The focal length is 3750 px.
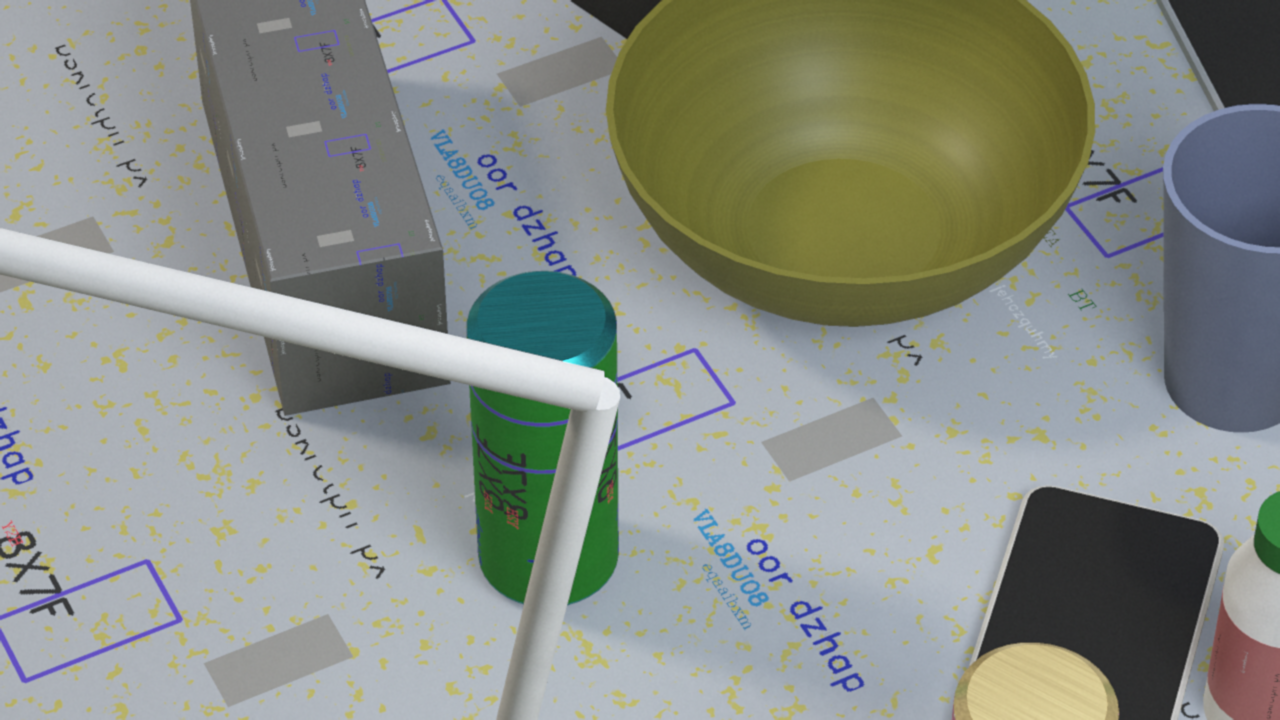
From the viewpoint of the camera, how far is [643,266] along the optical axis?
4.986 feet

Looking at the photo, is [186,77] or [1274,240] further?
[186,77]

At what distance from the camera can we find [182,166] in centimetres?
155.9

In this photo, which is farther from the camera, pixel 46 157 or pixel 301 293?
pixel 46 157

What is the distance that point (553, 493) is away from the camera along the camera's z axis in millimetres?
1031

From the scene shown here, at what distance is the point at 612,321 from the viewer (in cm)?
132.0

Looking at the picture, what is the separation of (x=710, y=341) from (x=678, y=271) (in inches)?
1.59

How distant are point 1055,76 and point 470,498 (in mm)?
295

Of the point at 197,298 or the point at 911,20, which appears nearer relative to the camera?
the point at 197,298

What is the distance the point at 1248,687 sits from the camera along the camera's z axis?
1330mm

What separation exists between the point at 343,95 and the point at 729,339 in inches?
7.11

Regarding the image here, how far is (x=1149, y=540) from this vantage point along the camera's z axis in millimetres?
1412

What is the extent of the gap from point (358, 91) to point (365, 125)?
2.0 centimetres

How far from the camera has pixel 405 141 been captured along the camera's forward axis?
1458 mm

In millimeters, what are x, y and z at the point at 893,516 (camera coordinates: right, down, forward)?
(97, 60, 1431)

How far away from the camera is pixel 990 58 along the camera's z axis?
1.540 metres

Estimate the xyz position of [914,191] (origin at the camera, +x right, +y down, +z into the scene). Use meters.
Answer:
(0.113, -0.069, 1.543)
